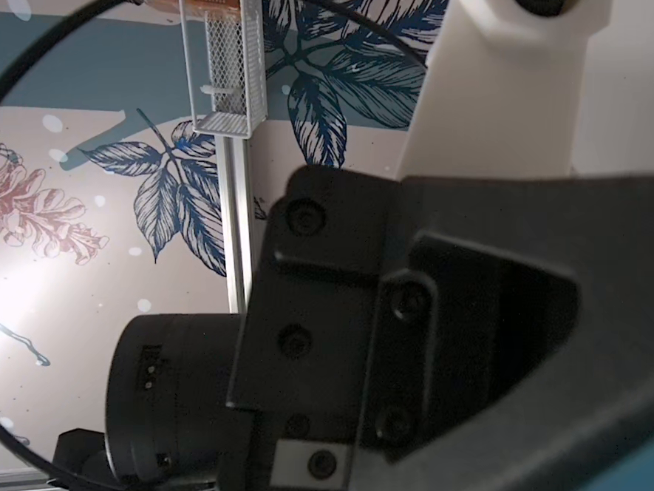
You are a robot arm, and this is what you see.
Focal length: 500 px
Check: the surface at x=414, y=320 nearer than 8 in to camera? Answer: Yep.
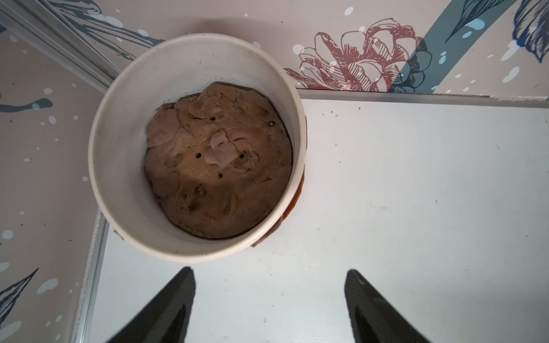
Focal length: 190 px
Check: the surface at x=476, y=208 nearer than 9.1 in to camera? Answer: Nope.
